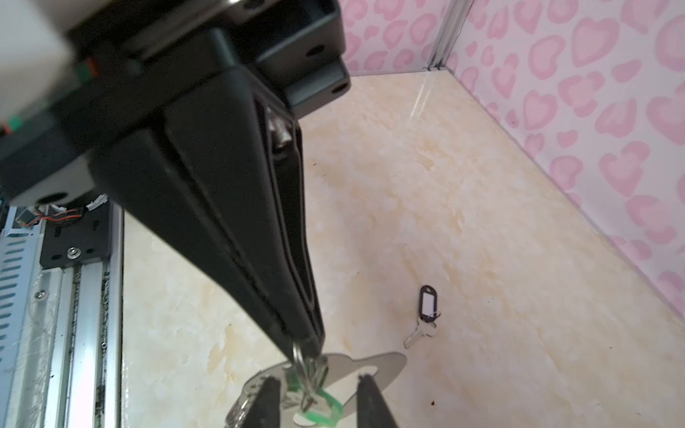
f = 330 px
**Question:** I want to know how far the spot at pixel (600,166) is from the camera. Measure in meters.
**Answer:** Roughly 0.591m.

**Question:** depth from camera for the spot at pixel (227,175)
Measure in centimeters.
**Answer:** Roughly 8.0cm.

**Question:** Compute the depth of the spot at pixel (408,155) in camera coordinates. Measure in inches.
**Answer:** Roughly 23.7in.

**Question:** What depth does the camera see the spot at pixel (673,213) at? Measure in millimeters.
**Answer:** Roughly 519mm.

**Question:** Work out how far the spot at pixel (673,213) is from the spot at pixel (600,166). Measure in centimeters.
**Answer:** Roughly 11.3cm.

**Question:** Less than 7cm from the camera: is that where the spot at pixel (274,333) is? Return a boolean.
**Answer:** False

